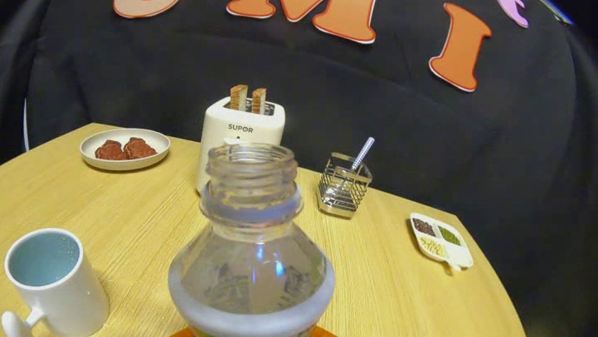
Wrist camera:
The black cloth wall @ column 296, row 88 — depth? A rough figure will do.
about 63 centimetres
The white mug @ column 55, row 294 further away than the light wooden table @ column 396, row 295? True or false?
false
Need depth of pixel column 109, row 253 from the camera. A rough figure will do.
about 27 centimetres
Camera-to-pixel column 230, row 301 range? A rough figure will do.
about 7 centimetres
Tell me which of pixel column 252, row 209 and pixel column 106, row 77 is more distant from the lens.
pixel column 106, row 77
